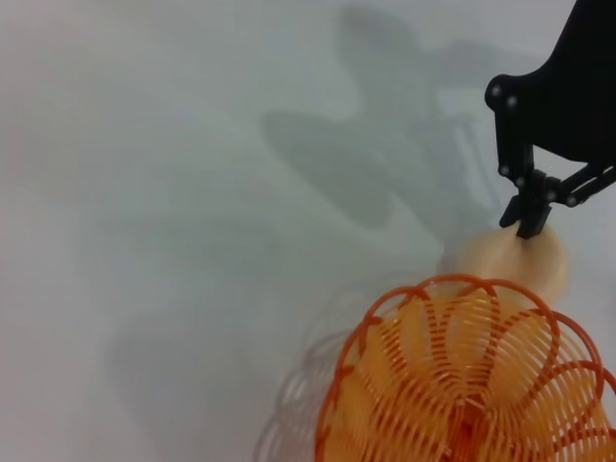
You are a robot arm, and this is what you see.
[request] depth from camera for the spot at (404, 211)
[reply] 41.8 centimeters.
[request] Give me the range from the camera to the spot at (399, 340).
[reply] 31.8 centimeters.
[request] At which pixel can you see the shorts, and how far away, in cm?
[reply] Not visible.
